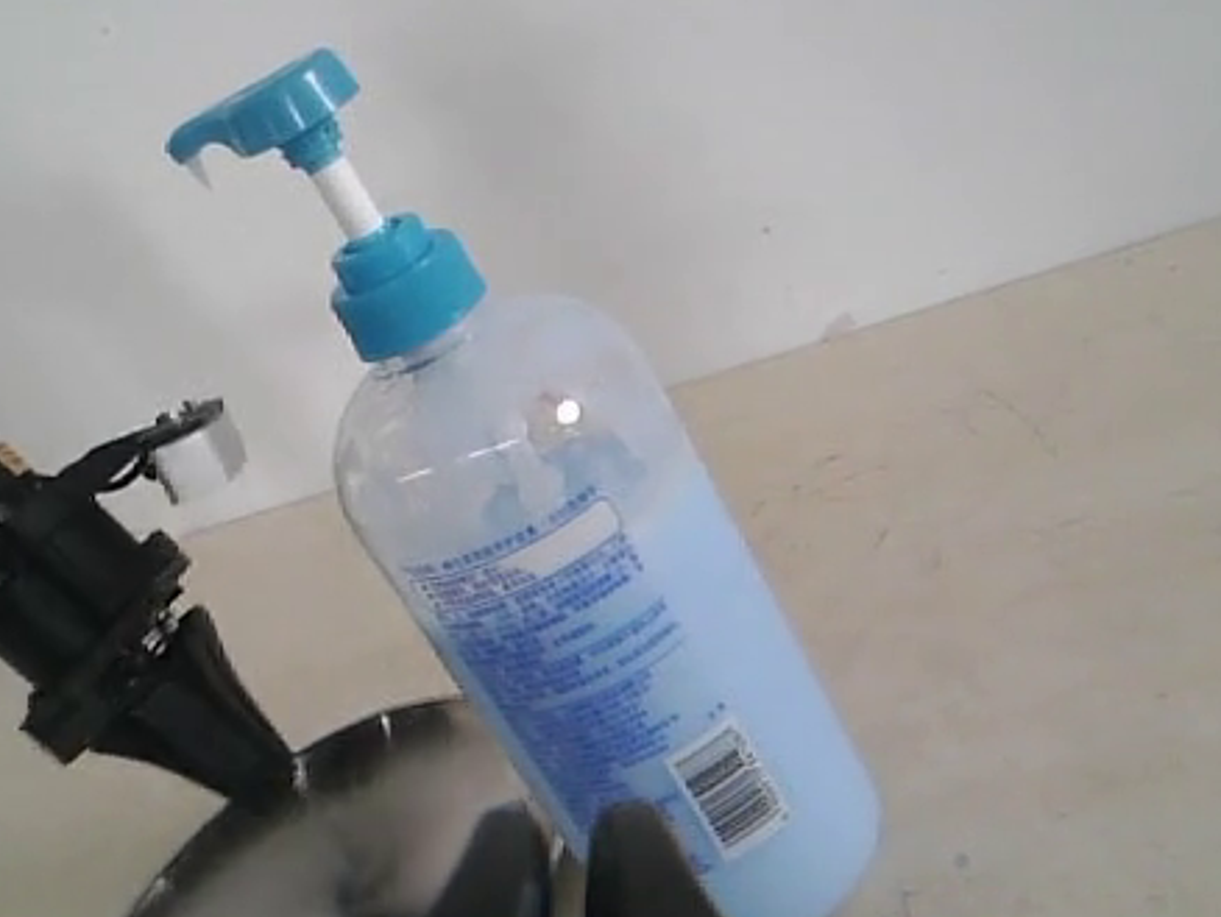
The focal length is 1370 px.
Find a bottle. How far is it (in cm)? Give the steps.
Location: (581, 600)
Opposite edges: (397, 588), (677, 415)
Size in the image = √((677 - 397)² + (588 - 415)²) = 329 px
Physical size ≈ 8.2 cm
Distance = focal length · physical size / size in the image = 1370 · 8.2 / 329 = 34.1 cm
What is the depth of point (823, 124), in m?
0.64
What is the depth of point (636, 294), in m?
0.72
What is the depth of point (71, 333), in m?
0.88
